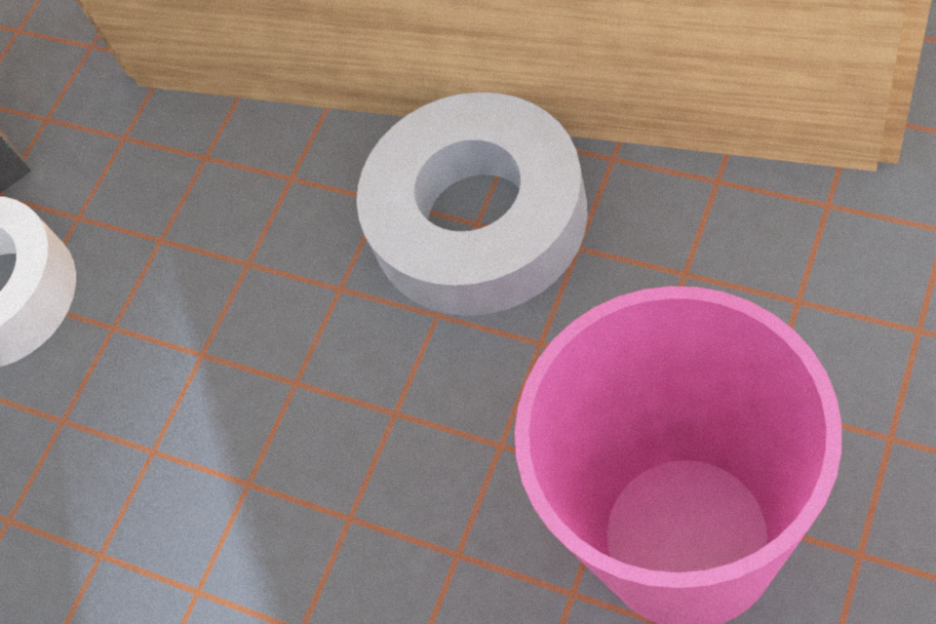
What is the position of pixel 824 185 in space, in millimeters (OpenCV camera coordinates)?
(105, -37, 364)

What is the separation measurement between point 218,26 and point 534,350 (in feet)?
0.467

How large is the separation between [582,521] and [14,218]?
210 mm

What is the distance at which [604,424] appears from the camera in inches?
11.88

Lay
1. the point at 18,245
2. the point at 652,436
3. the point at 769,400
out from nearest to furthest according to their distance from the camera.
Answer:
1. the point at 769,400
2. the point at 652,436
3. the point at 18,245

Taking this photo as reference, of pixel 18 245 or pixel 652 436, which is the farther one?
pixel 18 245

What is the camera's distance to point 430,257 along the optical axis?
356mm

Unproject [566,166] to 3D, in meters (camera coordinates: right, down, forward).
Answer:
(0.029, -0.042, 0.361)

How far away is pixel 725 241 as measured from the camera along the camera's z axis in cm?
36.2

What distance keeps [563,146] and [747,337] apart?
11.3cm

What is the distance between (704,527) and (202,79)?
0.224 meters

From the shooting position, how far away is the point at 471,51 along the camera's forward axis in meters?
0.363

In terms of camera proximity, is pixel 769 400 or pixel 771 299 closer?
pixel 769 400

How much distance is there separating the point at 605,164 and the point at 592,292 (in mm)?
45

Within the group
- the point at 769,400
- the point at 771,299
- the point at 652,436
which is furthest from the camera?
the point at 771,299

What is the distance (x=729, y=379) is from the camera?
0.290 meters

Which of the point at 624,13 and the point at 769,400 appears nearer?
the point at 769,400

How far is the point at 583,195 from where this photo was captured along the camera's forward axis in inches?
14.40

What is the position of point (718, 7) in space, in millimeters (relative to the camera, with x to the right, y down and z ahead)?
(64, -78, 319)

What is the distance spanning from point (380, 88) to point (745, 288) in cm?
13.1

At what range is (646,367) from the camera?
0.292 meters

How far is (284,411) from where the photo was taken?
14.31 inches

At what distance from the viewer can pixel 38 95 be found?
440 millimetres
